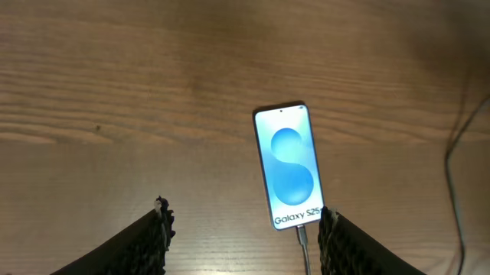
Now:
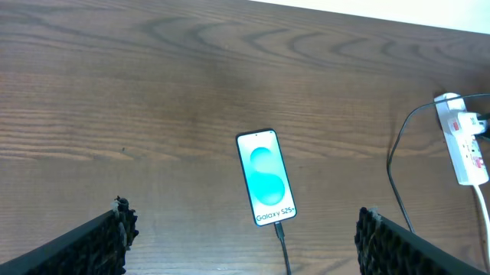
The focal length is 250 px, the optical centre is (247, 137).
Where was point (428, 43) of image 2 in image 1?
out of view
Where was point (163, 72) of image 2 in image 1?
[150, 13]
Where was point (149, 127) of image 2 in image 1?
[132, 96]
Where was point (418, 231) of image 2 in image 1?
[468, 235]
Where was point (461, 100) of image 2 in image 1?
out of view
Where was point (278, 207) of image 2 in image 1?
[303, 207]
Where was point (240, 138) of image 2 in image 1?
[259, 115]
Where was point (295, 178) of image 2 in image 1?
[328, 169]
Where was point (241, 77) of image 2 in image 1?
[264, 23]
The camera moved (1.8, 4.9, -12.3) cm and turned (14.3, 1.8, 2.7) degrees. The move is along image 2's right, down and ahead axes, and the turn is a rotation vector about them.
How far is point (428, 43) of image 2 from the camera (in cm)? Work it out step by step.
Same point in image 1: out of view, so can't triangulate
Estimated depth ≈ 62.8 cm
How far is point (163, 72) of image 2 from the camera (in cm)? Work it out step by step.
Same point in image 1: (150, 13)
Lens distortion: small
With the camera's turn undone = (150, 13) rotated by (-14.3, -1.8, -2.7) degrees = (145, 87)
Shift in x = 145 − 163 = -18 px
Pixels from centre = 145 − 247 = -102 px
Depth = (focal length × move right − pixels from centre × move ahead) ÷ shift = (250 × 1.8 − (-102) × (-12.3)) ÷ (-18) = (450 − 1254.6) ÷ (-18) = -804.6 ÷ (-18) = 44.7 cm
